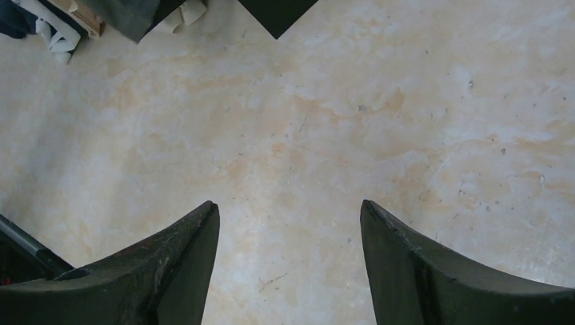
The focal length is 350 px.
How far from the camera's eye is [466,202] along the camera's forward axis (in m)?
0.248

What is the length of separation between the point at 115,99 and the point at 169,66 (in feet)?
0.288

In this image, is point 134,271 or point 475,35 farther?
point 475,35

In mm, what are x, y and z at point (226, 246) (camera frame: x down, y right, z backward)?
(79, -57, -330)

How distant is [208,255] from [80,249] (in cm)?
36.4

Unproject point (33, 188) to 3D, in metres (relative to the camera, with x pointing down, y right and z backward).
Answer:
(0.035, -0.341, -0.471)

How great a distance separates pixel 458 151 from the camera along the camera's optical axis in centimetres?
25.6

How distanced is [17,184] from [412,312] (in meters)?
0.571

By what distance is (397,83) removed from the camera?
0.283 metres

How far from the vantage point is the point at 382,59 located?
292mm

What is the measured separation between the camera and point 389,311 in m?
0.105

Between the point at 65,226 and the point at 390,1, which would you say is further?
the point at 65,226

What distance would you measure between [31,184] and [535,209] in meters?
0.571

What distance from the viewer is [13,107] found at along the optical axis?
522 mm

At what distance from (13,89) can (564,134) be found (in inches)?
26.78

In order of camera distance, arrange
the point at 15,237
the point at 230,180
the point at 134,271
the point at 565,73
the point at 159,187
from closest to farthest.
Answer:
the point at 134,271 < the point at 565,73 < the point at 230,180 < the point at 159,187 < the point at 15,237

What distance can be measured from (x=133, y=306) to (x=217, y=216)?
72 millimetres

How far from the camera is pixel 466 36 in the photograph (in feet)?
0.870

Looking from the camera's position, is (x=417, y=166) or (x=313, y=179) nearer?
(x=417, y=166)

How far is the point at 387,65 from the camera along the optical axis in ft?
0.949

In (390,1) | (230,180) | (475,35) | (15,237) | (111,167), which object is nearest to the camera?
(475,35)

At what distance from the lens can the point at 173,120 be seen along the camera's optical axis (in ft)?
1.253

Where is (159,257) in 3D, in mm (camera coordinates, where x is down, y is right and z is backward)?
(24, -32, -87)
